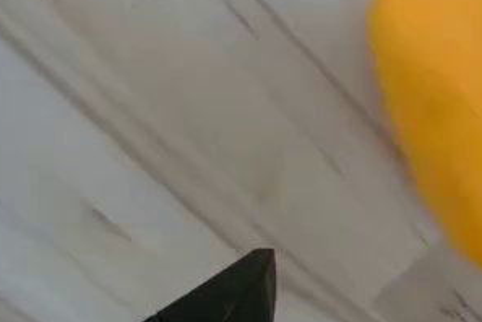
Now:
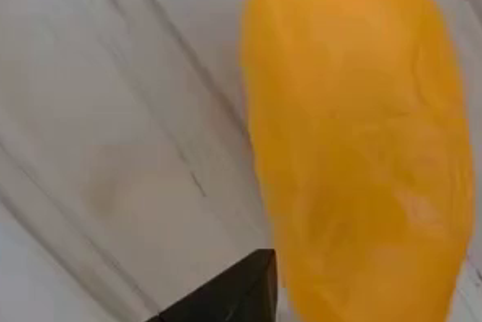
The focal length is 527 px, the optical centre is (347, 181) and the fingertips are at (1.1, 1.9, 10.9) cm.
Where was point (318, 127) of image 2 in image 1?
[448, 114]
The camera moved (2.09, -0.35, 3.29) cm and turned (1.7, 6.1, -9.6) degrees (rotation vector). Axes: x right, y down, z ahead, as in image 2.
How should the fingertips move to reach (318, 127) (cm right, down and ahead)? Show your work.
Same point in image 1: (448, 114)
Lens distortion: small
Without the rotation = (448, 114) rotated by (-1.7, -6.1, 9.6) degrees = (399, 143)
Shift in x = 399 − 318 = 81 px
Pixels from centre = 399 − 347 = 52 px
Depth = (focal length × move right − pixels from centre × move ahead) ÷ shift = (527 × 2.09 − 52 × 3.29) ÷ 81 = (1101.43 − 171.08) ÷ 81 = 930.35 ÷ 81 = 11.5 cm
Right of the camera = (x − centre x) × depth ÷ focal length = (318 − 347) × 11.5 ÷ 527 = -0.6 cm
Down from the camera = (y − centre y) × depth ÷ focal length = (127 − 181) × 11.5 ÷ 527 = -1.2 cm
Offset = (right, down, depth) − fingertips = (-0.6, -1.2, 11.5) − (1.1, 1.9, 10.9) = (-1.7, -3.1, 0.6) cm
Between the fingers? no
